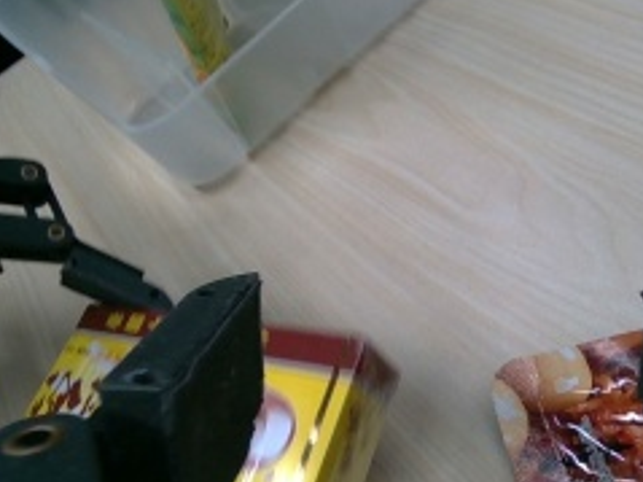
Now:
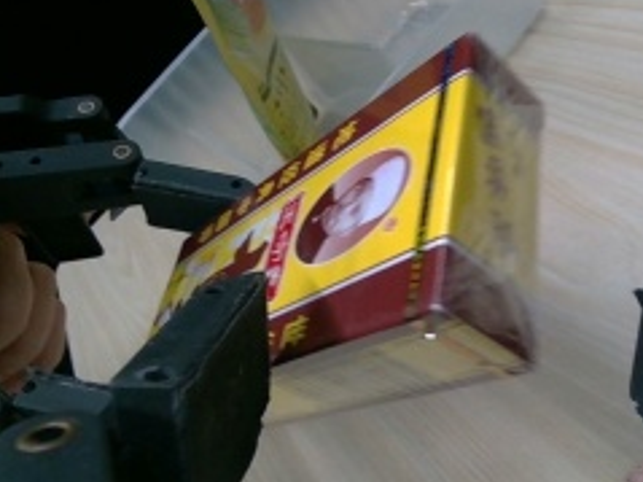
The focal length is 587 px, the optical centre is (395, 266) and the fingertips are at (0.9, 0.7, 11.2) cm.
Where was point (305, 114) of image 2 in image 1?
[217, 15]
